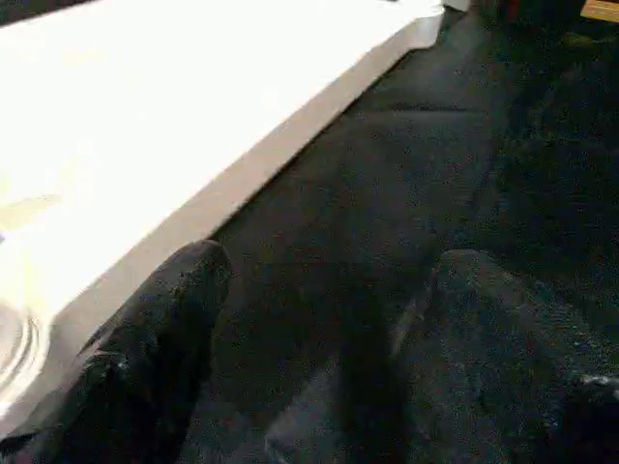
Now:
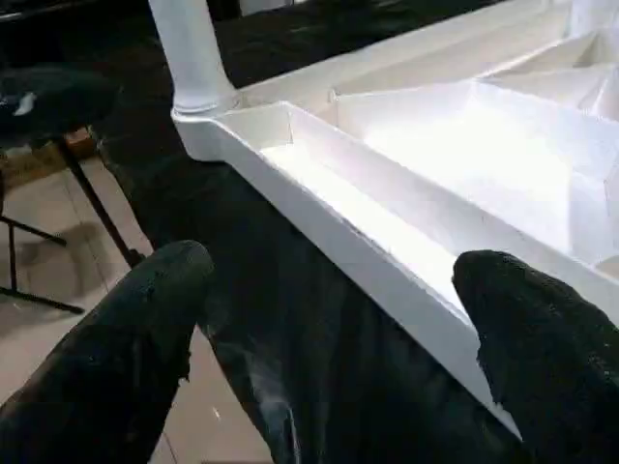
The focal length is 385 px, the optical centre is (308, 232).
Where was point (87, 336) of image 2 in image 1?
on the gripper
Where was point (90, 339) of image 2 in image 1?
on the gripper
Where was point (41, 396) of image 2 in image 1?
on the gripper
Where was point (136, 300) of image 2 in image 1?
on the gripper
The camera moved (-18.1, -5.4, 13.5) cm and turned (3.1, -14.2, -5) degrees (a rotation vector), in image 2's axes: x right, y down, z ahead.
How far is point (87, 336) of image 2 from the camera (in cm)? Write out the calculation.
Match in image 1: it moves with the camera, so can't triangulate
Depth ≈ 6.4 cm
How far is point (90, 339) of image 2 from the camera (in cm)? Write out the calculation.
Match in image 1: it moves with the camera, so can't triangulate
Depth ≈ 6.4 cm
